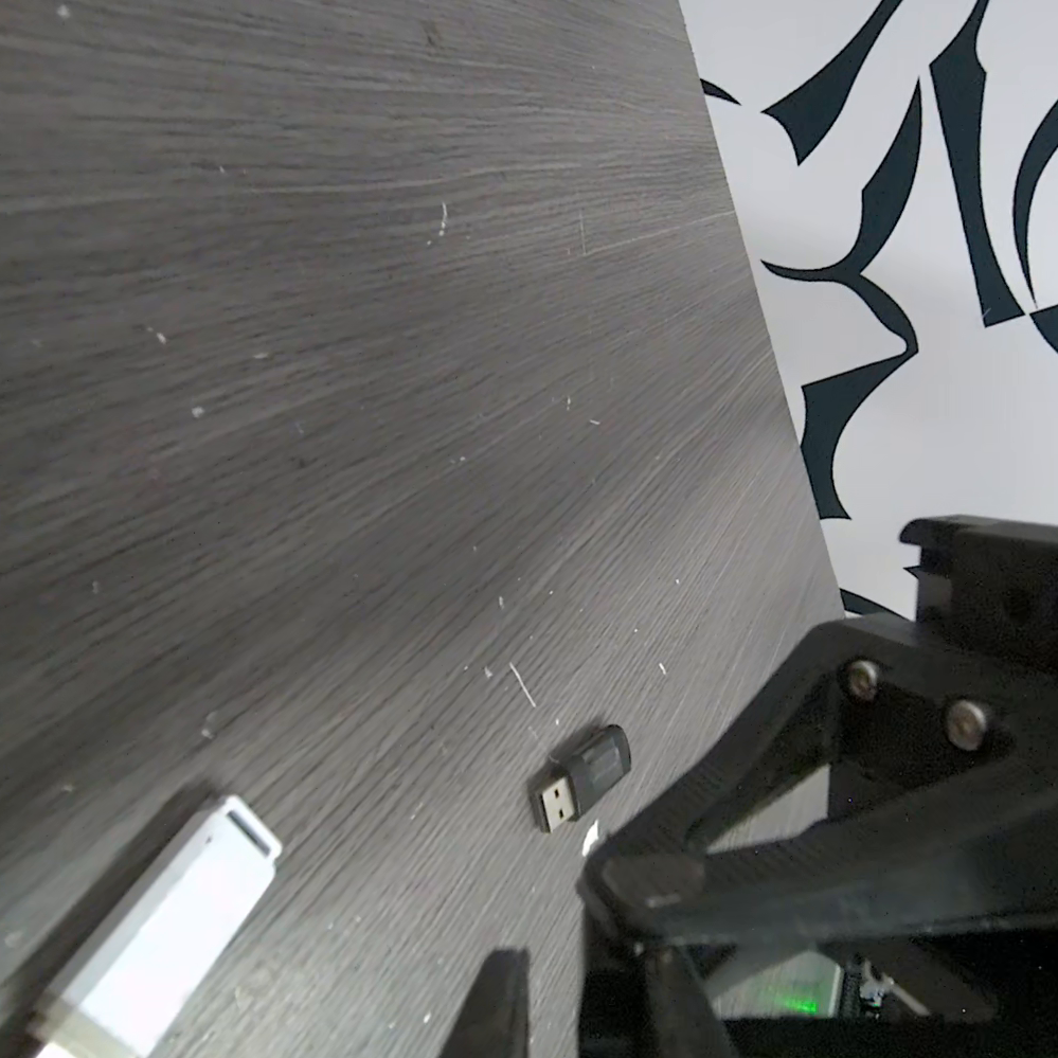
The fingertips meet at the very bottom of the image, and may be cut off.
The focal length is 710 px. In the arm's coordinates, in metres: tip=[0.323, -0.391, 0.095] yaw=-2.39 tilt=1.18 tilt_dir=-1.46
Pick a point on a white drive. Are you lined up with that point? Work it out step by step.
White drive: at (153, 969)
Going straight down, the gripper lands at: (572, 992)
Error right in the picture ~ -0.021 m
Error up in the picture ~ 0.001 m
Picture right, in the arm's axes = (cos(yaw), sin(yaw)) = (cos(-2.39), sin(-2.39)) = (-0.731, -0.683)
Picture up, in the arm's axes = (-sin(yaw), cos(yaw)) = (0.683, -0.731)
Move = error right * picture right + error up * picture up = -0.021 * (-0.731, -0.683) + 0.001 * (0.683, -0.731) = (0.016, 0.014) m
Target = tip + move = (0.323, -0.391) + (0.016, 0.014) = (0.339, -0.377) m
Length of the move = sqrt(0.016**2 + 0.014**2) = 0.021 m
Lined up (within 0.02 m)? 0.021 >= 0.02, so no
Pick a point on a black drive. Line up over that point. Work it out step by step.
Black drive: at (580, 777)
Going straight down, the gripper lands at: (572, 992)
Error right in the picture ~ 0.107 m
Error up in the picture ~ 0.043 m
Picture right, in the arm's axes = (cos(yaw), sin(yaw)) = (cos(-2.39), sin(-2.39)) = (-0.731, -0.683)
Picture up, in the arm's axes = (-sin(yaw), cos(yaw)) = (0.683, -0.731)
Move = error right * picture right + error up * picture up = 0.107 * (-0.731, -0.683) + 0.043 * (0.683, -0.731) = (-0.049, -0.105) m
Target = tip + move = (0.323, -0.391) + (-0.049, -0.105) = (0.274, -0.496) m
Length of the move = sqrt((-0.049)**2 + (-0.105)**2) = 0.116 m
Lined up already (within 0.02 m)? 0.116 >= 0.02, so no
